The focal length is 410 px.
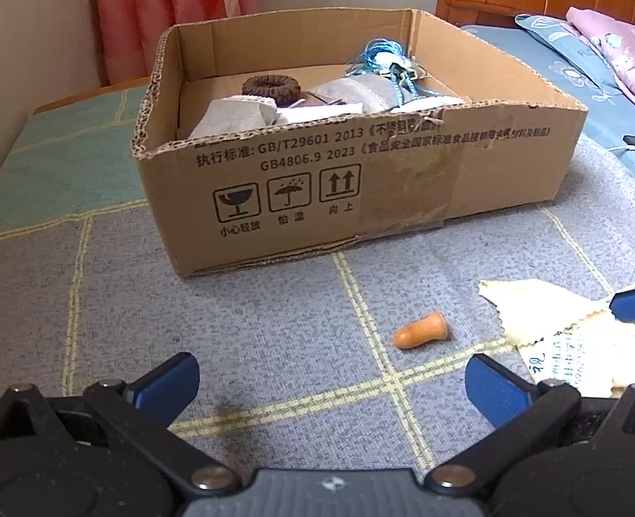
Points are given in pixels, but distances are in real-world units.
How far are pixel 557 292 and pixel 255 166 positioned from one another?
0.533 feet

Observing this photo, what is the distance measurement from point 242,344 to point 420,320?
8.0cm

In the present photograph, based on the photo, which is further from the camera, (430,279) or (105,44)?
(105,44)

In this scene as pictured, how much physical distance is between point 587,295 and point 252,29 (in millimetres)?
345

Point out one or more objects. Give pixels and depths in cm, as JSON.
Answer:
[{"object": "cloth", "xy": [573, 324], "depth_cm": 16.8}, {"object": "orange earplug", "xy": [419, 327], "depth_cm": 17.4}, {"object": "cardboard box", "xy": [337, 199], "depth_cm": 19.3}, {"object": "brown scrunchie", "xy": [272, 87], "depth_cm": 29.5}]

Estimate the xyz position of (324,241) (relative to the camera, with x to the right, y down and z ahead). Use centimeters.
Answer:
(0.4, -0.9, 21.2)

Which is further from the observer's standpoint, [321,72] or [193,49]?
[321,72]

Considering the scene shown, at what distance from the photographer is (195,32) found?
1.042ft

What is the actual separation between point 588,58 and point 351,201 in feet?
3.351

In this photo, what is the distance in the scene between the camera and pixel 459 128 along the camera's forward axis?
18.1cm

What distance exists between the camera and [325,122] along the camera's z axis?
0.527 feet

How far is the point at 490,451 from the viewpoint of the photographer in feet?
0.210

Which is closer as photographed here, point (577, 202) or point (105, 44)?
point (577, 202)

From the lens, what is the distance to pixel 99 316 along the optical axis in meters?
0.187

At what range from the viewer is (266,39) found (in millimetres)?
345

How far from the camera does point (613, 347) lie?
160 millimetres

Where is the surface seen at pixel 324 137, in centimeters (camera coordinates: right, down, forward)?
(0.3, -5.0, 16.5)

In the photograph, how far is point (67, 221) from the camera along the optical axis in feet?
0.765
